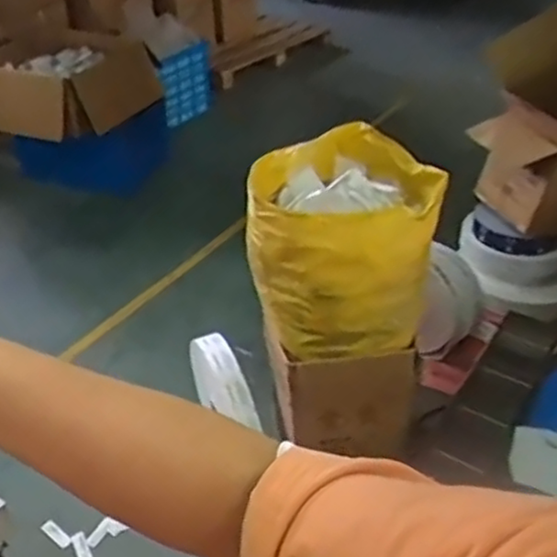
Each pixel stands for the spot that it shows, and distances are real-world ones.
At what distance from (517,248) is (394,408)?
2.728 feet

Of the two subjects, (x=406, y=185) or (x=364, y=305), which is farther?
(x=406, y=185)

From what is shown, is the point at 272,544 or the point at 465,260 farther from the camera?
the point at 465,260

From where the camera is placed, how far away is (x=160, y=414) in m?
0.383

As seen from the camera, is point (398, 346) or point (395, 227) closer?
point (395, 227)

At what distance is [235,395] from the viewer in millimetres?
1520

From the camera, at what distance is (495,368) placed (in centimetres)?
165.3

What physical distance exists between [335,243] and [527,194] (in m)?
1.125

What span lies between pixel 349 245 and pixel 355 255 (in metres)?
0.027

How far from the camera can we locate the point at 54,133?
266.5cm

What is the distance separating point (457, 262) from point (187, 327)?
0.838 meters

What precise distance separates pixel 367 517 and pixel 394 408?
3.703 feet

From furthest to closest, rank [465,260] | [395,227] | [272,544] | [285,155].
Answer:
[465,260] → [285,155] → [395,227] → [272,544]

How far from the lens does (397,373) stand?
1.373 metres

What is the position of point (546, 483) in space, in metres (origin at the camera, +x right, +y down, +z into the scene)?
(0.503, 0.384, 1.300)

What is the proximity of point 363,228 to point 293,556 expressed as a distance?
34.10 inches

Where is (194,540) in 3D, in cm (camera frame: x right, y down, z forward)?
(-4.8, 14.9, 38.9)

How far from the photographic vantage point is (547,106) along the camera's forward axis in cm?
182.3

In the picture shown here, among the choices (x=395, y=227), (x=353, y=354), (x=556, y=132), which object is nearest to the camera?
(x=395, y=227)

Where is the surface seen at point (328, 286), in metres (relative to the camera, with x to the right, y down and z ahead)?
(0.089, 0.015, 1.249)

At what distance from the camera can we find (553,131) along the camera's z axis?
182.9 cm

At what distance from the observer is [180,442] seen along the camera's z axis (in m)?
0.377

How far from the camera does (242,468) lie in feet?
1.256
